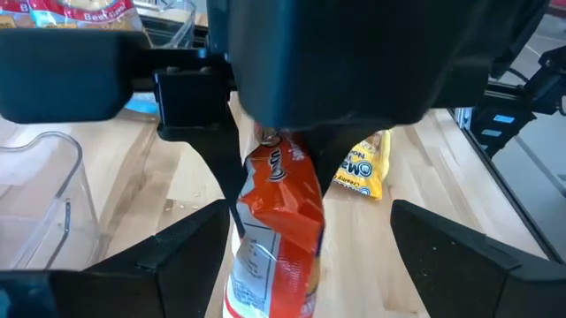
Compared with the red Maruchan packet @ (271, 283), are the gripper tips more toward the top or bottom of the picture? top
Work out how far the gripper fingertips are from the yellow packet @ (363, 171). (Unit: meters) 0.256
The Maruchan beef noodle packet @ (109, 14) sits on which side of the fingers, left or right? left
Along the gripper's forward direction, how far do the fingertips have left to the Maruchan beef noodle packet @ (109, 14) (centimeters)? 30.7
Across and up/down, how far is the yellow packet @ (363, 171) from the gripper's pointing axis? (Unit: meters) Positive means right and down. (0.084, 0.076)
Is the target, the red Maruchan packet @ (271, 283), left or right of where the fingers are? left
